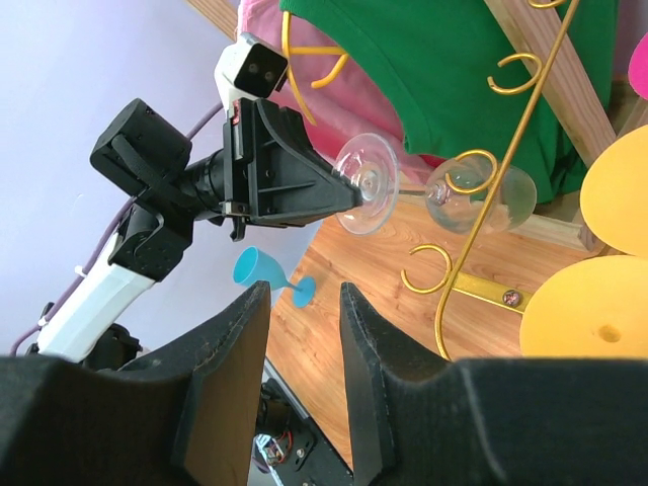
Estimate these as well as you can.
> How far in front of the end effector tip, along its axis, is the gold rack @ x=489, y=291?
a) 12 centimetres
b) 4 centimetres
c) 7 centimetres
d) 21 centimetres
b
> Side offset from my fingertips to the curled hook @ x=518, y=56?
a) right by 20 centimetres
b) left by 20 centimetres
a
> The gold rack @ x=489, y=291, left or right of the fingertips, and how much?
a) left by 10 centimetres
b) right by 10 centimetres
b
